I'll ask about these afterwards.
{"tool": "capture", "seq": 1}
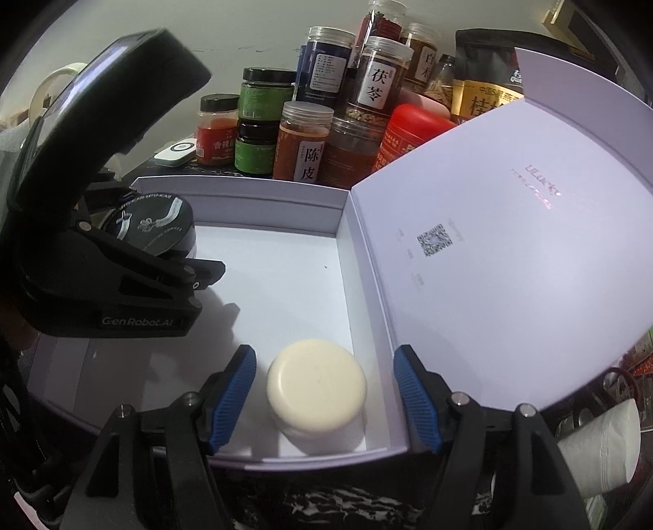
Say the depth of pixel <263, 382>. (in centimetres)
Around 15.7 cm

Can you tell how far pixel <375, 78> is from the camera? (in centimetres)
Around 21.5 cm

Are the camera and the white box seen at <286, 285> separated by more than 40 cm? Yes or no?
No

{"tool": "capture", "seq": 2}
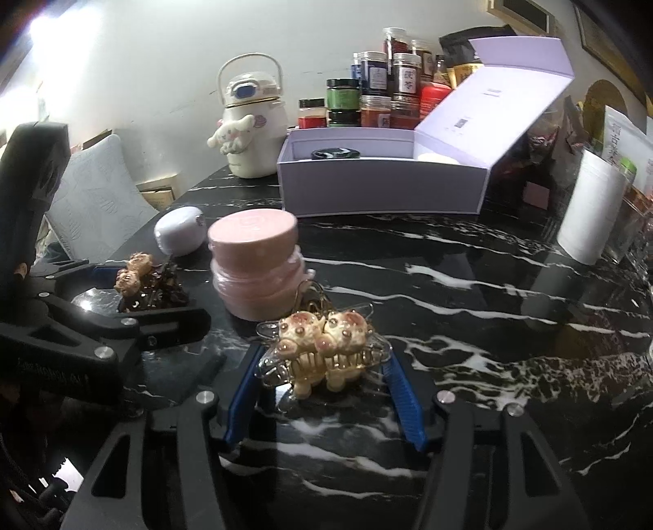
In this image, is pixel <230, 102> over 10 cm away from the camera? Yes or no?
Yes

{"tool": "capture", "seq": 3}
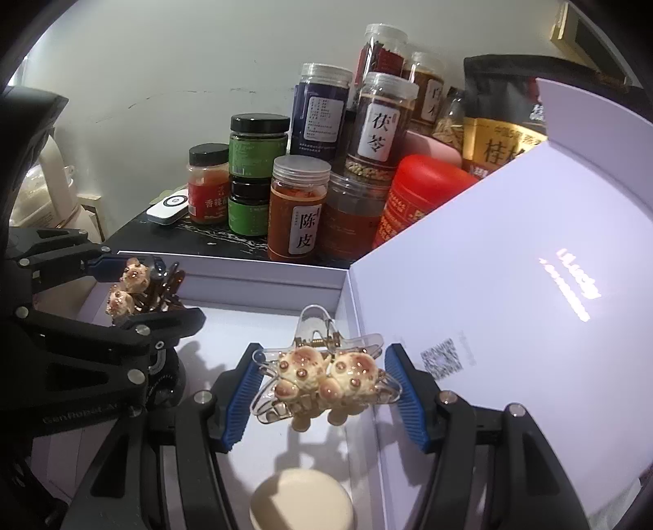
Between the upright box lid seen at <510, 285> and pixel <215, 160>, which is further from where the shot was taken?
Pixel <215, 160>

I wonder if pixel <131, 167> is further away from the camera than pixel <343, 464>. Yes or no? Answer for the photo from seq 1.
Yes

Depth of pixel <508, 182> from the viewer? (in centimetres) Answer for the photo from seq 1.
Around 12.2 cm

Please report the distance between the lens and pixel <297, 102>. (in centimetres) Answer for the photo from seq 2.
Around 55.8 cm

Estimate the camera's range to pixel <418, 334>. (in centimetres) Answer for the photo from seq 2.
Around 13.8 cm

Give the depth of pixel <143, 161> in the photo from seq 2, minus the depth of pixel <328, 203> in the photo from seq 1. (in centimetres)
51.7 cm

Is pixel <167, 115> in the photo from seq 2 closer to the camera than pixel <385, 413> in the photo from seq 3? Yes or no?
No

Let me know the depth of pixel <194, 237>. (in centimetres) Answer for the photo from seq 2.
Around 19.7 cm

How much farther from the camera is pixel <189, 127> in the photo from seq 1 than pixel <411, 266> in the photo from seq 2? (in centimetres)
22.3 cm

